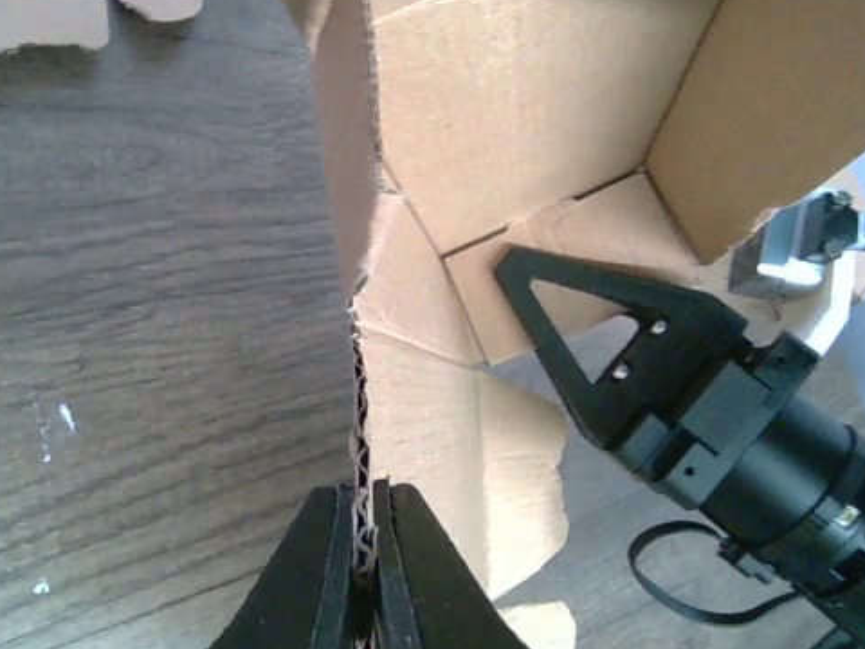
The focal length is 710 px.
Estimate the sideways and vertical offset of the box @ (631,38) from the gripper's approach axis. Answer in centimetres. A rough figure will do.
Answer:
Right by 7 centimetres, up by 5 centimetres
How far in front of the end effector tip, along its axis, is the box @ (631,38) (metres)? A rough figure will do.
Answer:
~0.12 metres
